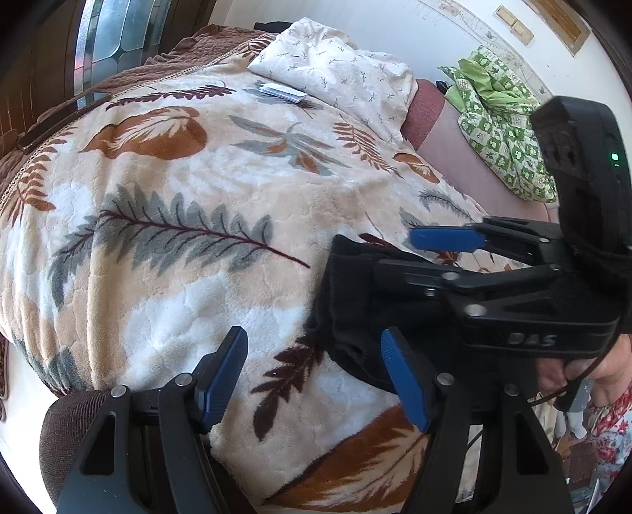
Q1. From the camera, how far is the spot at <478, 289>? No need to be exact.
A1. 98mm

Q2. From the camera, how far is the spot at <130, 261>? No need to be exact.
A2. 133mm

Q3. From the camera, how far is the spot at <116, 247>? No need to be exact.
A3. 129mm

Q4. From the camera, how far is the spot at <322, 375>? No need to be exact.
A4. 159mm

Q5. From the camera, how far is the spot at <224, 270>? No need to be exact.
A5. 162mm

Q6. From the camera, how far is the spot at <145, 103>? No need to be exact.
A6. 219mm

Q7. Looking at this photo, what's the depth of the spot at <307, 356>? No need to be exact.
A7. 159mm

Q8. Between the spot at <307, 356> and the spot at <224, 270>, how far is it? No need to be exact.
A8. 82mm

